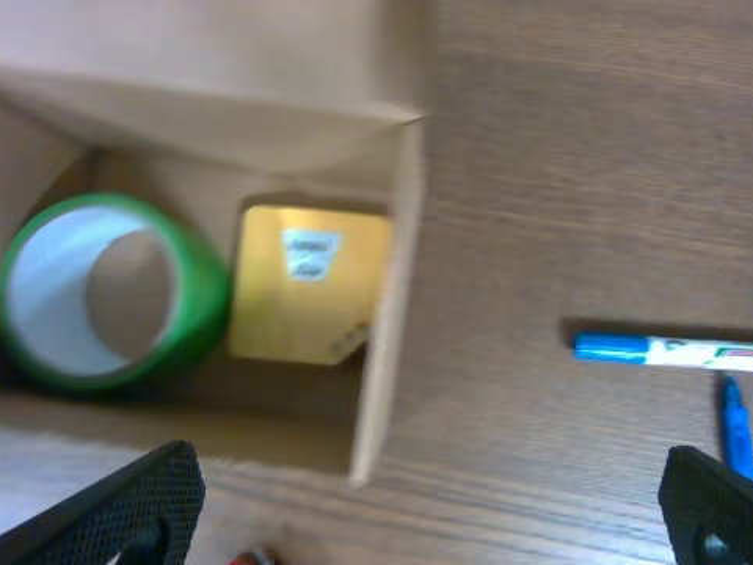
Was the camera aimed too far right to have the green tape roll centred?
yes
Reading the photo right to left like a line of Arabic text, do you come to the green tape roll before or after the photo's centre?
after
